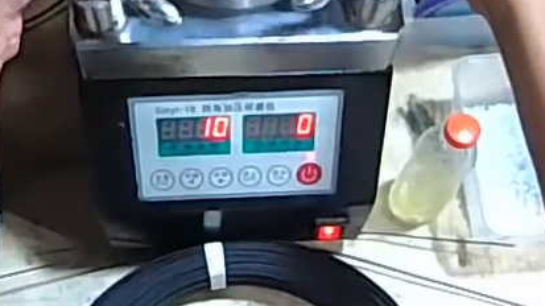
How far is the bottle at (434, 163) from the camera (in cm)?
62.2
